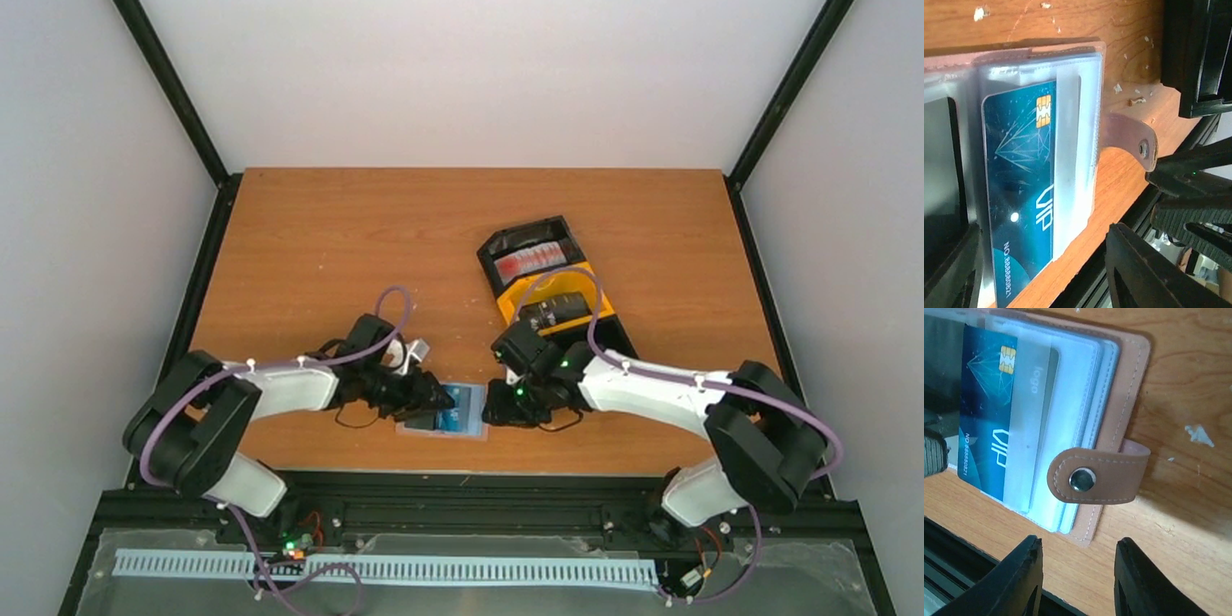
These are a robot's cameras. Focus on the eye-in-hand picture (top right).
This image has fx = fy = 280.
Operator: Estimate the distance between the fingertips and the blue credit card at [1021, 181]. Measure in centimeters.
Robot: 2.2 cm
